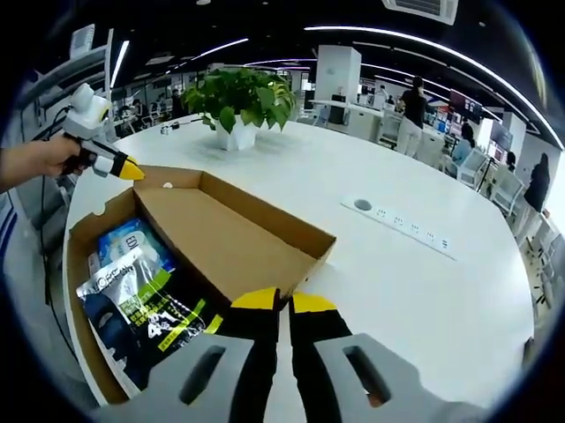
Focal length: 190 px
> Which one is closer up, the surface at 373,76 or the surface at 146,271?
surface at 146,271
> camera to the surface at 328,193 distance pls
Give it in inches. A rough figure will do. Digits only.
16
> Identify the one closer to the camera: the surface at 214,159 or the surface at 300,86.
surface at 214,159
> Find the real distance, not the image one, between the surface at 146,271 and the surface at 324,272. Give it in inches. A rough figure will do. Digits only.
9
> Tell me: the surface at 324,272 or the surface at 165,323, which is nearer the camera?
surface at 165,323
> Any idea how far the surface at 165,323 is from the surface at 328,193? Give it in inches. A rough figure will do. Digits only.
15
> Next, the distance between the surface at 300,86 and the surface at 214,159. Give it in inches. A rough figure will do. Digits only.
237
